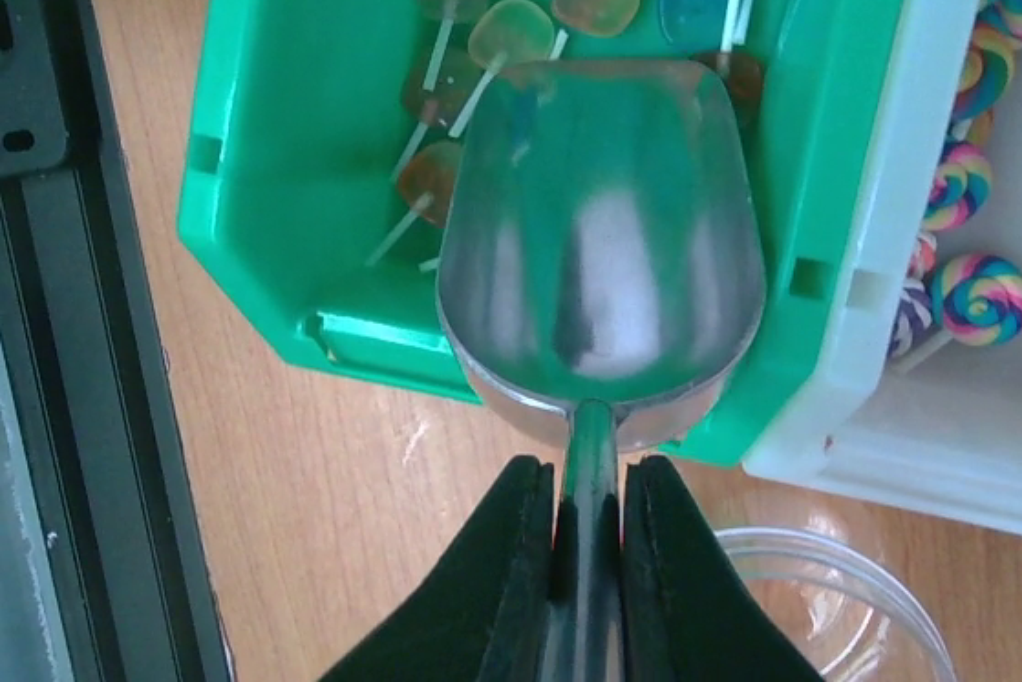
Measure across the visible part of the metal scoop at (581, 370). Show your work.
Real size ≈ 4.1 cm
Edge pixels: (465, 370), (730, 370)
Size in pixels = 730 - 465 = 265 px
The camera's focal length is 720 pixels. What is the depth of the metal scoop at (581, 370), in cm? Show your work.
Distance = focal length * real size / size in pixels = 720 * 4.1 / 265 = 11.1 cm
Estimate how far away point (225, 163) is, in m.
0.134
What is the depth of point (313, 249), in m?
0.168
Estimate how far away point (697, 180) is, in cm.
12.3
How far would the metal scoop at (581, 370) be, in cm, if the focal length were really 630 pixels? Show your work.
Distance = focal length * real size / size in pixels = 630 * 4.1 / 265 = 9.7 cm
